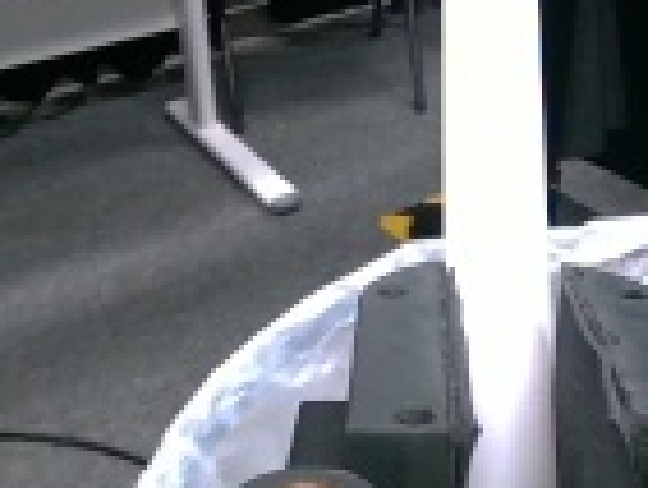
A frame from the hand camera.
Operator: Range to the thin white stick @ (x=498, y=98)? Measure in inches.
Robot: 4.7 in
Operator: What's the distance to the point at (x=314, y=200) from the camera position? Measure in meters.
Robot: 2.033 m
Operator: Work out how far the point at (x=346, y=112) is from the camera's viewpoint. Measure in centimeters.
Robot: 234.9 cm
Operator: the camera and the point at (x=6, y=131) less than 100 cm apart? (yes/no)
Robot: No
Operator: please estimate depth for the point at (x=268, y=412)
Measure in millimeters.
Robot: 224 mm
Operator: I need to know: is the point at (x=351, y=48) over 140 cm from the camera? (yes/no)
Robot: Yes
